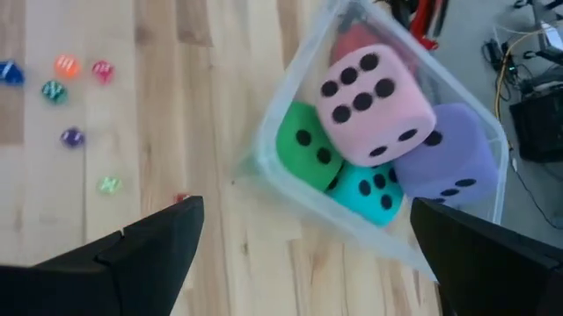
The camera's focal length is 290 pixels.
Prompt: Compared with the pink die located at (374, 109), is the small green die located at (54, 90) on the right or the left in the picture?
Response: left

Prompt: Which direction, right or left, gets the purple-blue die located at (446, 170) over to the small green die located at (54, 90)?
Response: left

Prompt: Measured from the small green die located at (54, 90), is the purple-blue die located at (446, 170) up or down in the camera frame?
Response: down

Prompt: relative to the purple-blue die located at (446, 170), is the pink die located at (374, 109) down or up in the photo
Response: up

